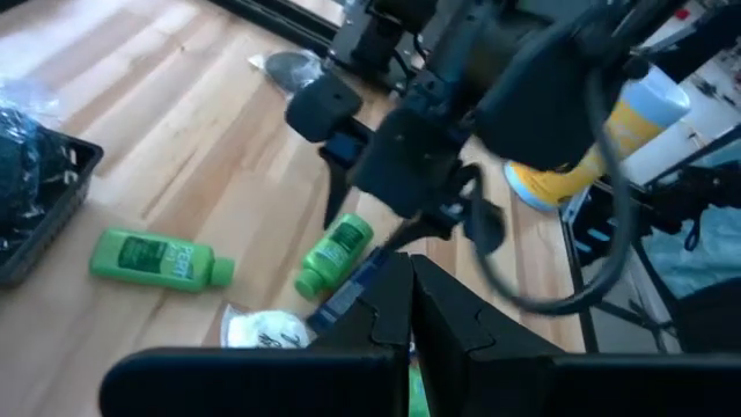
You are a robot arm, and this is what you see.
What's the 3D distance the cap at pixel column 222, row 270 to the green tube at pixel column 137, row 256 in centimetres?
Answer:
About 6.2cm.
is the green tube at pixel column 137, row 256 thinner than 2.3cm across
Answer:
no
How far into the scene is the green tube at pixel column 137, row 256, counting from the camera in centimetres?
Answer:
Depth: 27.8cm.
